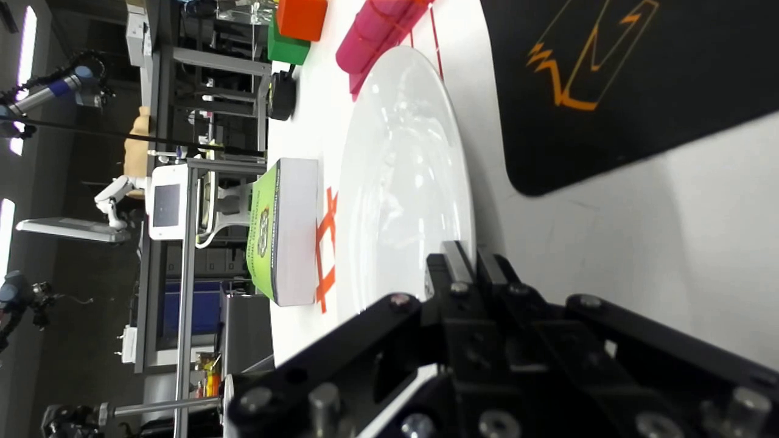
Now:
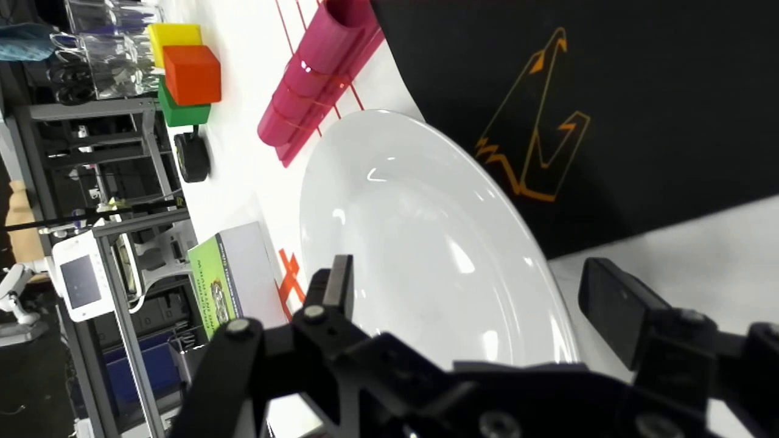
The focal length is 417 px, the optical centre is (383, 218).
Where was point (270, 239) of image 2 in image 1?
[323, 179]
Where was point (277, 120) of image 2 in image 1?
[357, 42]
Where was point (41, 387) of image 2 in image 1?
[111, 292]
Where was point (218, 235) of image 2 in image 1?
[279, 161]
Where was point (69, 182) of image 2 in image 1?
[186, 124]
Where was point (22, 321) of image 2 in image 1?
[112, 224]
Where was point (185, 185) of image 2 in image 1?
[271, 128]
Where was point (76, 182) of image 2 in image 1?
[191, 125]
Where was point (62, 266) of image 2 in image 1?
[156, 188]
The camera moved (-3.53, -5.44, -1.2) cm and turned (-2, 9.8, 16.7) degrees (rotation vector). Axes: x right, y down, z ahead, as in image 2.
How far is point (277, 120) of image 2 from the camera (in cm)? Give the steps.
Same point in image 1: (357, 42)
Lens distortion: small
Corrected for the turn = (357, 42) rotated by (2, -9.8, -16.7) degrees = (229, 44)
Disparity in y = 44 - 120 = -76 px
Pixels from centre = 44 - 218 = -174 px
Depth = (focal length * move down - pixels from centre * move ahead) / disparity = (417 * (-5.44) - (-174) * (-1.2)) / (-76) = (-2268.48 - 208.8) / (-76) = -2477.28 / (-76) = 32.6 cm
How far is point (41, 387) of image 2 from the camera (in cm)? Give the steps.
Same point in image 1: (111, 292)
Lens distortion: small
Corrected for the turn = (111, 292) rotated by (2, -9.8, -16.7) degrees = (37, 382)
Disparity in y = 382 - 387 = -5 px, too small to triangulate
Depth ≈ 435.5 cm
